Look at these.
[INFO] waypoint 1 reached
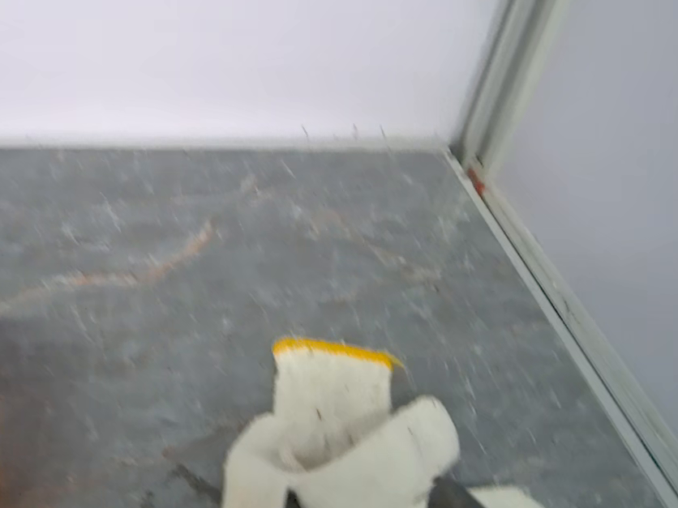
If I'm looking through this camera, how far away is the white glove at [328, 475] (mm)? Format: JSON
{"result_mm": 263}
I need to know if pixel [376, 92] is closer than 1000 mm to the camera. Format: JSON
{"result": true}
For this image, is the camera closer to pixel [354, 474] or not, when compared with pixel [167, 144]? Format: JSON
{"result": true}
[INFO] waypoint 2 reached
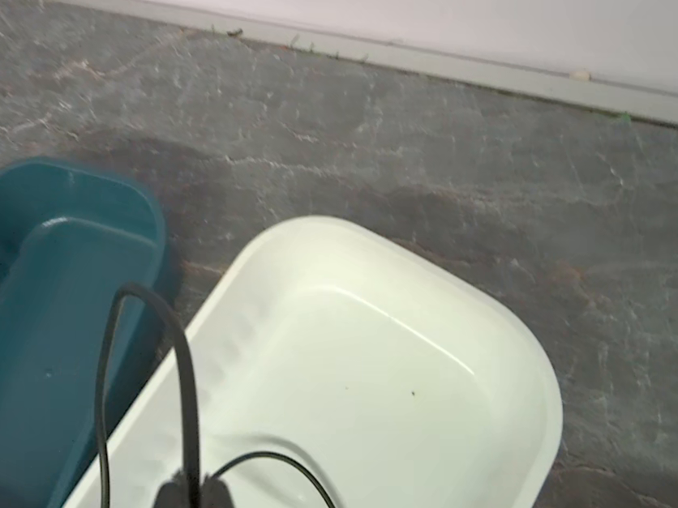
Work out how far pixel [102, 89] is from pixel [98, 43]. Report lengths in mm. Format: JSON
{"result_mm": 57}
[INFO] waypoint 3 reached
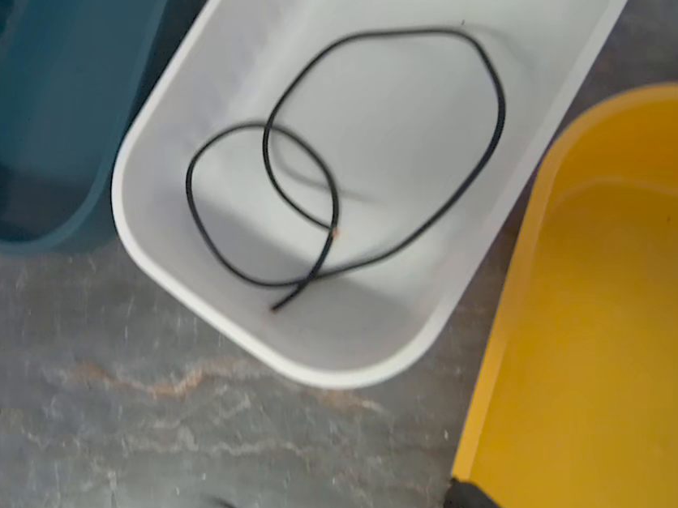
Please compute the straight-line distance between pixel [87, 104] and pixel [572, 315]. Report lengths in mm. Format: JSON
{"result_mm": 289}
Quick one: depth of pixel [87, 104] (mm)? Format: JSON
{"result_mm": 323}
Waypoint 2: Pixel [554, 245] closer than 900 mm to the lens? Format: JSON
{"result": true}
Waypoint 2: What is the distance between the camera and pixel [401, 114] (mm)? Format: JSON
{"result_mm": 412}
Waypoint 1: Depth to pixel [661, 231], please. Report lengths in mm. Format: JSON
{"result_mm": 393}
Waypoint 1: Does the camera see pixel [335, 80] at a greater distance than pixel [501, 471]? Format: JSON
{"result": true}
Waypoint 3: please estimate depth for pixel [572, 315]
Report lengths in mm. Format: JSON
{"result_mm": 295}
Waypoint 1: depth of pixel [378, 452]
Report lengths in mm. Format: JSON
{"result_mm": 277}
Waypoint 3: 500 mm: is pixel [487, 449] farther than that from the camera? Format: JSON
{"result": false}
